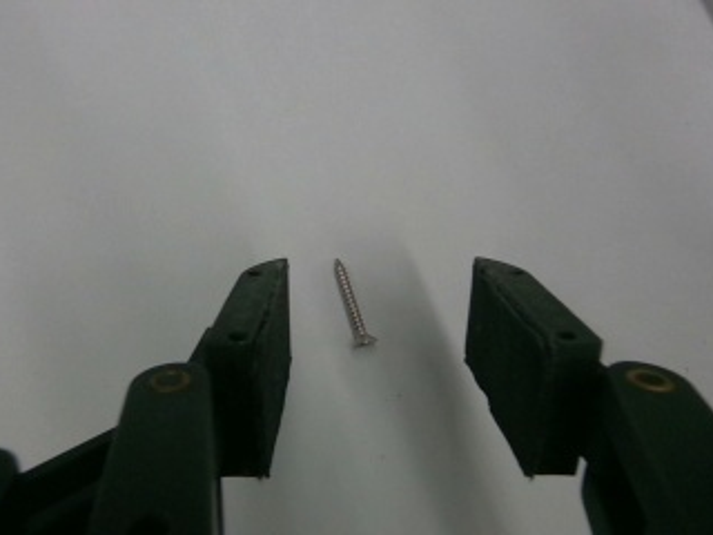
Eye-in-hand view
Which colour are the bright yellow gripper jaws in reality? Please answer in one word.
Black.

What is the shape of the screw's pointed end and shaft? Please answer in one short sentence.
The screw has a thin, straight shaft that tapers to a point.

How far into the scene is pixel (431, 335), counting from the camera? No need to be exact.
Roughly 13cm

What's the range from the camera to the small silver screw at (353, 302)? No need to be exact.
Roughly 13cm

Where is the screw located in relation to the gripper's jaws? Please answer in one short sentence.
The screw lies on the surface between the two jaws.

